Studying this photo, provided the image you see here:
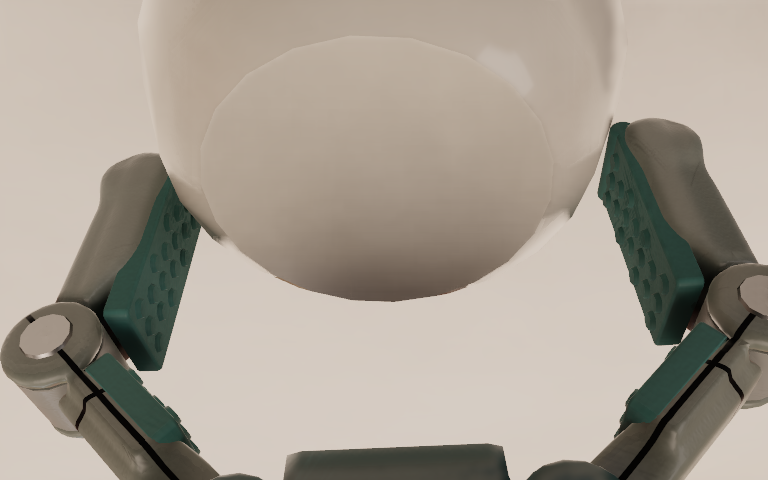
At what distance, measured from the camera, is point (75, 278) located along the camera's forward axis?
9.8 centimetres

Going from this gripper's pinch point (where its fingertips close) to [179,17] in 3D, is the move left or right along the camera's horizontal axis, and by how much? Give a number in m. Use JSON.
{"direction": "left", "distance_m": 0.024}

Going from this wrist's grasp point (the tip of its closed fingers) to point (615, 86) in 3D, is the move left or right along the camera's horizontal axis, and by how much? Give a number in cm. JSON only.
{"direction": "right", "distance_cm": 2.6}

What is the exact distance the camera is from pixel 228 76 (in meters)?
0.069

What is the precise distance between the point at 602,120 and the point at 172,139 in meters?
0.049

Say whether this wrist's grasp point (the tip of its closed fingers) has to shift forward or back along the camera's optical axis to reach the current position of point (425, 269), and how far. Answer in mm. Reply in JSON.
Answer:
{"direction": "back", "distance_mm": 31}

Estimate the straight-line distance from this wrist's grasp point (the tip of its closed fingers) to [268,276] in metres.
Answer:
0.127

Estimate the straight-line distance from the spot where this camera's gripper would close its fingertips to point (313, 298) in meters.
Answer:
0.132

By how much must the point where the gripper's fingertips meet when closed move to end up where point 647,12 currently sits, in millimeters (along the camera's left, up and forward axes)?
(-60, 41, 44)

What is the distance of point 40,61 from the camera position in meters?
0.177

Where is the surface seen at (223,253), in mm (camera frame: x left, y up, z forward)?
(53, -4, 229)

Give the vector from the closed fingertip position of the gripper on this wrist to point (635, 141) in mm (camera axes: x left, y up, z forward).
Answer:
(-37, 3, -13)

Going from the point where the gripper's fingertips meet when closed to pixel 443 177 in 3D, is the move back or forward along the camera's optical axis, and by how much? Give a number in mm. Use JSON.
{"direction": "back", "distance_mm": 43}

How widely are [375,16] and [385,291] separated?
0.039m

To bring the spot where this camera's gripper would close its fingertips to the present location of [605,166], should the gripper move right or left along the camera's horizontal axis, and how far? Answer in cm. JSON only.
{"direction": "right", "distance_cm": 3.5}

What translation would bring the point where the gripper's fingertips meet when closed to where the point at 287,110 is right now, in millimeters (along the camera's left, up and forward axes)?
(12, 1, -49)

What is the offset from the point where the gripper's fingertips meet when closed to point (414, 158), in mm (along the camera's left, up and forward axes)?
(-1, -4, -44)

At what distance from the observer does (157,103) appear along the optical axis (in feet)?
0.251

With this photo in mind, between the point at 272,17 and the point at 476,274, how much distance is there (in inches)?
1.62

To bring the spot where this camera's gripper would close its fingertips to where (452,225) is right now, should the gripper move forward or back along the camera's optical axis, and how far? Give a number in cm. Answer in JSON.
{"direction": "back", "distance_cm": 3.7}
